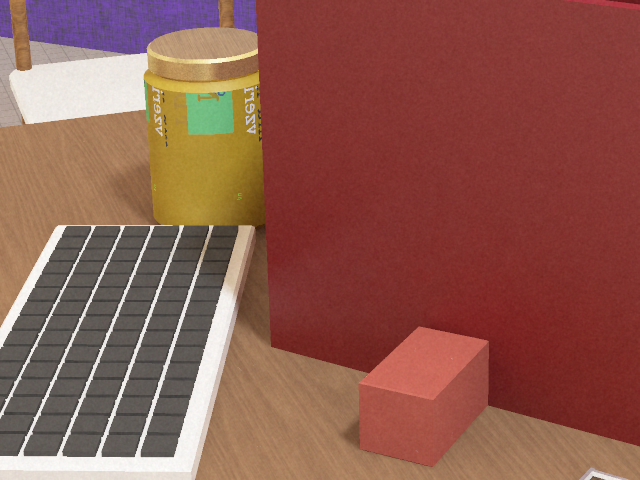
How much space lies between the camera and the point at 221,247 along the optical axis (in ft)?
3.31

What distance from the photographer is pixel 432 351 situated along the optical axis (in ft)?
2.70

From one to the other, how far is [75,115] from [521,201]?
6.507ft

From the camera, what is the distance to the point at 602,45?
743 mm

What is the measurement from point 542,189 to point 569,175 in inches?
0.67

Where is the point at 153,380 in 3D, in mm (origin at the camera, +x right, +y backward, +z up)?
(-87, -850, -73)

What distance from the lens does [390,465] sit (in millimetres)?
798

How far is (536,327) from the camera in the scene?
81.7 centimetres

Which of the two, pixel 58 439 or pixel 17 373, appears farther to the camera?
pixel 17 373

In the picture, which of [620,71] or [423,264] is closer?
[620,71]

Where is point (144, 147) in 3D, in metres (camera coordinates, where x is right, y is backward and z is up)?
(-0.132, -1.232, 0.070)

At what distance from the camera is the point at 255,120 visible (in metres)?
1.04

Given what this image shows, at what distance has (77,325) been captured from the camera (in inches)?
36.20

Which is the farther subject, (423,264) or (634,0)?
(634,0)

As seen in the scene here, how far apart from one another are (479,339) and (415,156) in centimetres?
10.0

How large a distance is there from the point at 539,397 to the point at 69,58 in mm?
3926

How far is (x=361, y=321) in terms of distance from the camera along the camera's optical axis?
87.7cm
